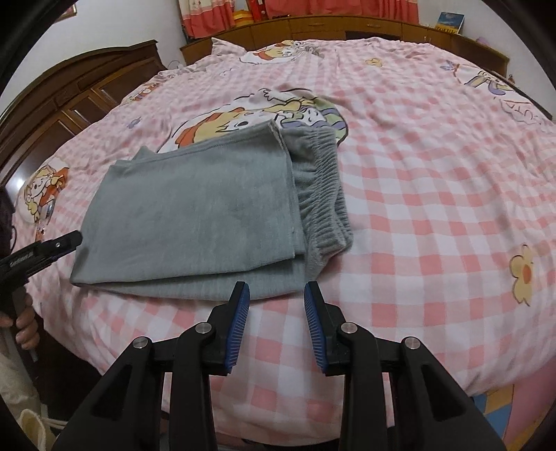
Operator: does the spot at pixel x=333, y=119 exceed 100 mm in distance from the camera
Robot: Yes.
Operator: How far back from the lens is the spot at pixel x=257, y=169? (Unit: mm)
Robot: ~181 mm.
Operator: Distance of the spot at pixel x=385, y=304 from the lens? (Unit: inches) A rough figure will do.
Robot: ~5 in.
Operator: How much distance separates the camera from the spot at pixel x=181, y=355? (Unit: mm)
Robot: ~61 mm.
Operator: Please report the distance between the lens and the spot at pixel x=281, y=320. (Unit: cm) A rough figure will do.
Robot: ~13 cm.
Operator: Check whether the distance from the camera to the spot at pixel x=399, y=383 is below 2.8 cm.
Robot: No.
